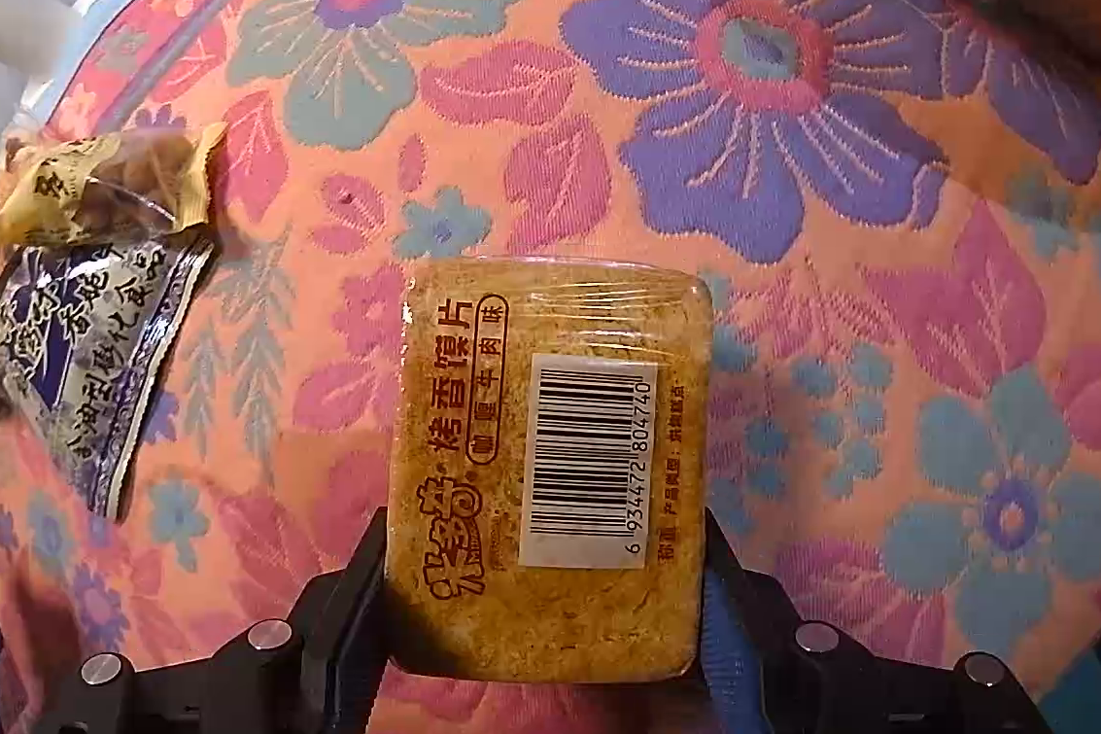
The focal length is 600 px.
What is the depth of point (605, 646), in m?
0.091
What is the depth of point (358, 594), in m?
0.086
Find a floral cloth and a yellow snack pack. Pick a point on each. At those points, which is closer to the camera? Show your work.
Floral cloth: at (991, 272), depth ≈ 11.4 cm
Yellow snack pack: at (543, 552), depth ≈ 9.3 cm
Depths: 9.3 < 11.4
Answer: yellow snack pack
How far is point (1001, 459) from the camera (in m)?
0.109
